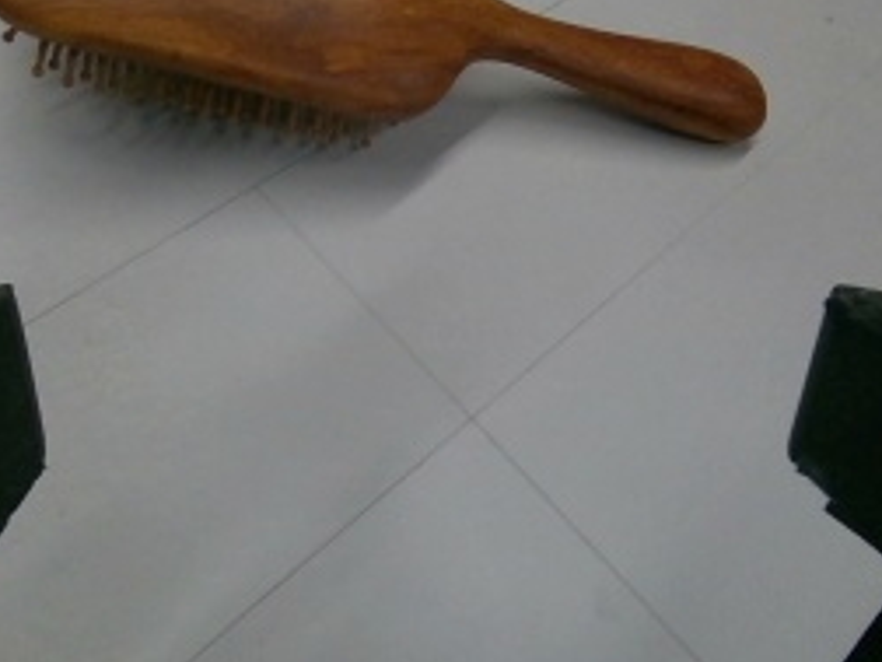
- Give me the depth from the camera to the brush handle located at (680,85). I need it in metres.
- 0.236 m from the camera.
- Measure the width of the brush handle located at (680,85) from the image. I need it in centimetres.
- 2.1 cm
